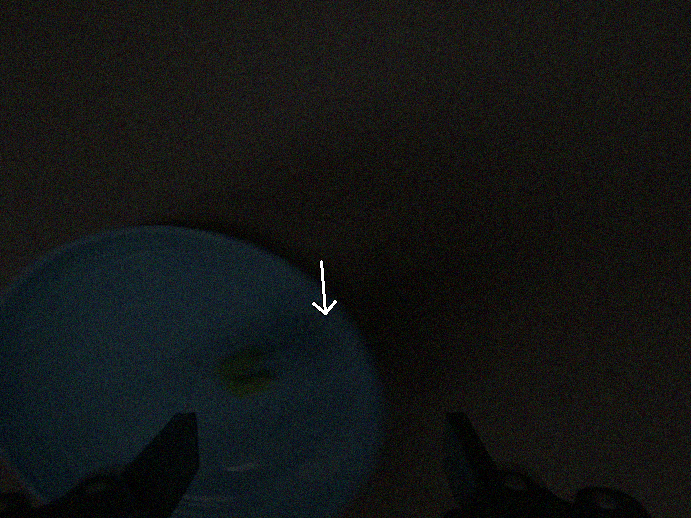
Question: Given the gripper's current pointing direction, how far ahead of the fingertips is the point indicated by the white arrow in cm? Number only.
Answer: 3.7

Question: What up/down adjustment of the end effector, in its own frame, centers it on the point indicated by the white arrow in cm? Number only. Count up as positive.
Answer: 3.6

